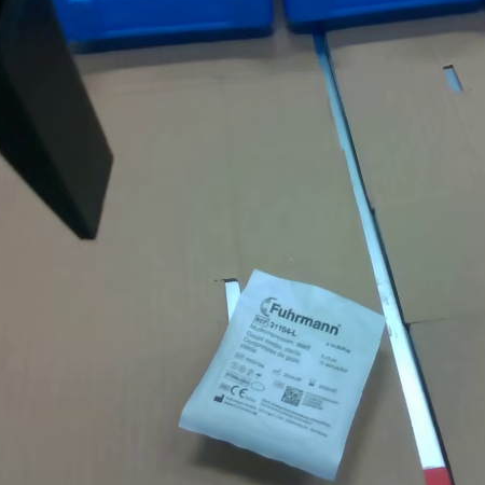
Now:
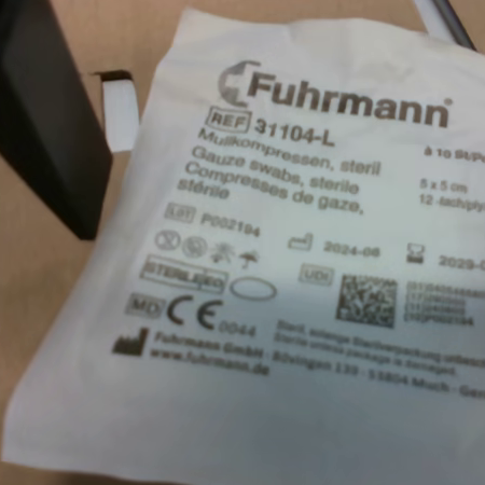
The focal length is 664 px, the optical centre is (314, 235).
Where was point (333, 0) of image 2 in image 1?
[314, 230]
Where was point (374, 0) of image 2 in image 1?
[334, 231]
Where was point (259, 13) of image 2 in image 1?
[279, 238]
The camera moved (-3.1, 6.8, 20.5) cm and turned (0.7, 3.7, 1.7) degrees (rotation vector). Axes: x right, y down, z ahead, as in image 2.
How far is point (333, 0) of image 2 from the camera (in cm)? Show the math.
In image 1: (314, 230)
Lens distortion: small
Corrected for the turn = (314, 230) rotated by (-0.7, -3.7, -1.7) degrees = (271, 239)
Shift in y = 239 - 0 = 239 px
Pixels from centre = 239 - 235 = 4 px
Depth = (focal length · move down - pixels from centre · move ahead) / shift = (664 · 6.8 - 4 · 20.5) / 239 = (4515.2 - 82) / 239 = 4433.2 / 239 = 18.5 cm
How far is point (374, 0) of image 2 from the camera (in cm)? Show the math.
In image 1: (334, 231)
Lens distortion: small
Corrected for the turn = (334, 231) rotated by (-0.7, -3.7, -1.7) degrees = (291, 239)
Shift in y = 239 - 0 = 239 px
Pixels from centre = 239 - 235 = 4 px
Depth = (focal length · move down - pixels from centre · move ahead) / shift = (664 · 6.8 - 4 · 20.5) / 239 = (4515.2 - 82) / 239 = 4433.2 / 239 = 18.5 cm
